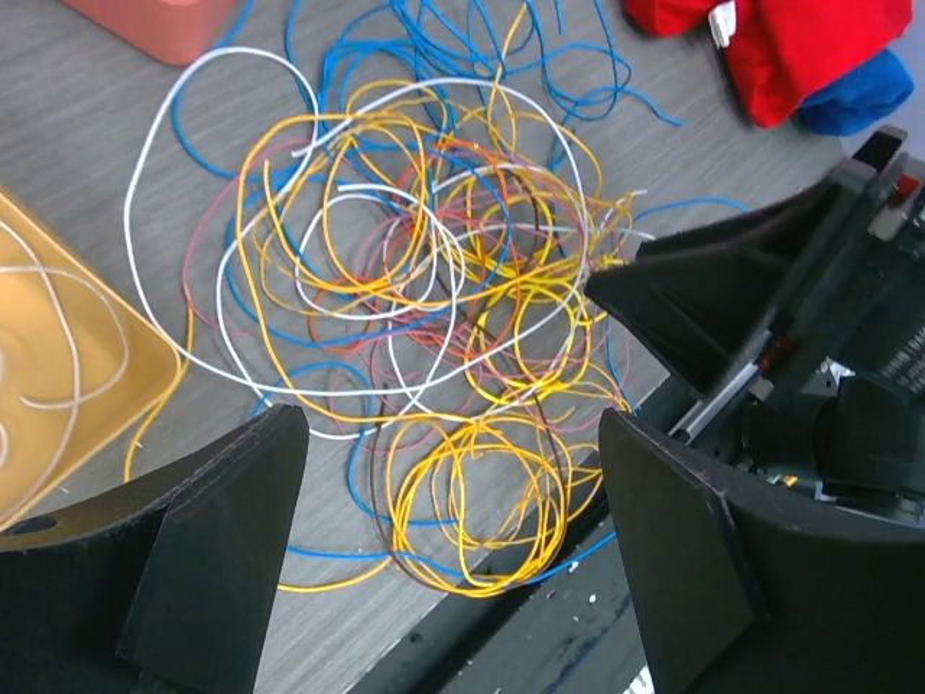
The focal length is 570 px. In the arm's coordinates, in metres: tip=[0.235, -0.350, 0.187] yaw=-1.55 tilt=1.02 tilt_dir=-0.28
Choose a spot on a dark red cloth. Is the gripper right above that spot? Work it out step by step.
Dark red cloth: pixel (791, 46)
Going straight down, the gripper lands at: (314, 406)
Offset right in the image ≈ 0.317 m
Offset up in the image ≈ 0.254 m
Image right, in the arm's axes = (cos(yaw), sin(yaw)) = (cos(-1.55), sin(-1.55)) = (0.021, -1.000)
Image up, in the arm's axes = (-sin(yaw), cos(yaw)) = (1.000, 0.021)
Move = offset right × image right + offset up × image up = 0.317 × (0.021, -1.000) + 0.254 × (1.000, 0.021) = (0.261, -0.312) m
New position = tip + move = (0.235, -0.350) + (0.261, -0.312) = (0.496, -0.662) m
Distance to move = √(0.261² + (-0.312)²) = 0.407 m
Lined up (within 0.02 m)? 0.407 ≥ 0.02, so no
